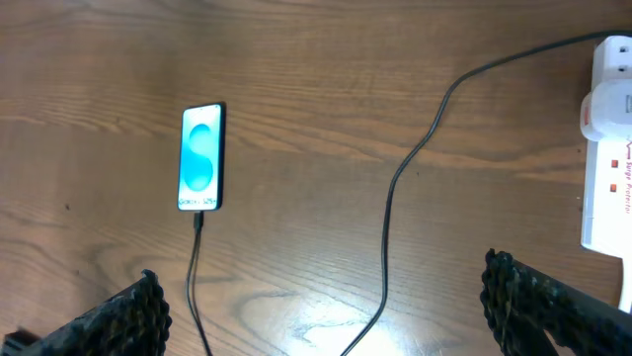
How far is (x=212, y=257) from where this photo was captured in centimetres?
45.4

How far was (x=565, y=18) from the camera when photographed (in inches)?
13.29

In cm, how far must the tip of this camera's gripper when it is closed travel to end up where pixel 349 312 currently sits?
31.3

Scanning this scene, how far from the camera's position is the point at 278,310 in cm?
40.9

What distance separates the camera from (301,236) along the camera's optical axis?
0.411 metres

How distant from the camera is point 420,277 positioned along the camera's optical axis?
356 mm

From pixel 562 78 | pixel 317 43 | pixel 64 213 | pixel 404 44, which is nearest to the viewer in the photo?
pixel 562 78

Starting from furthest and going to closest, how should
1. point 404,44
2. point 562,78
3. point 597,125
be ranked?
1. point 404,44
2. point 562,78
3. point 597,125

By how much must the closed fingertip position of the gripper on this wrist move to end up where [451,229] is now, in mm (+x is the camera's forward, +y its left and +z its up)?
(256, -152, -24)

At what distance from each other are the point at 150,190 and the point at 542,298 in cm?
53.9

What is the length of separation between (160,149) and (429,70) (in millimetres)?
415

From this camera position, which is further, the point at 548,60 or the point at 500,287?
the point at 548,60

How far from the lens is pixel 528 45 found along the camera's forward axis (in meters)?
0.346

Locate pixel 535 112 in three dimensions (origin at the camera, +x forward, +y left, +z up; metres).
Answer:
(0.336, -0.236, 0.068)

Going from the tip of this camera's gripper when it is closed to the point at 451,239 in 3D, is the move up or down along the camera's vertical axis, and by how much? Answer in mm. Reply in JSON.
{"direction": "down", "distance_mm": 34}

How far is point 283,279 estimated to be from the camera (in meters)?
0.412

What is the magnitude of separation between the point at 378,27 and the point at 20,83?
758 millimetres

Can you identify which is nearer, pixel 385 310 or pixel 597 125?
pixel 597 125

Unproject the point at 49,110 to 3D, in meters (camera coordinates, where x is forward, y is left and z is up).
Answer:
(0.630, 0.523, 0.131)

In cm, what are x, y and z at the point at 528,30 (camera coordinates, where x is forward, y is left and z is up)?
(34.8, -23.7, 16.0)

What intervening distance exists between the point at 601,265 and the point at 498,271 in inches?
12.35

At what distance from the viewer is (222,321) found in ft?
1.431

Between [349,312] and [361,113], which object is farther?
[361,113]

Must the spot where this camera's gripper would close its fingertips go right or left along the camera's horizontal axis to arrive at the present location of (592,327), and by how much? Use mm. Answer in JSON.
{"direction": "right", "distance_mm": 53}

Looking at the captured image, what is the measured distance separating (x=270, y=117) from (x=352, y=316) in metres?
0.280

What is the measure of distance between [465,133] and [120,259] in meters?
0.540

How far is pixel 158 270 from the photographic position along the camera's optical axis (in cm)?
48.6
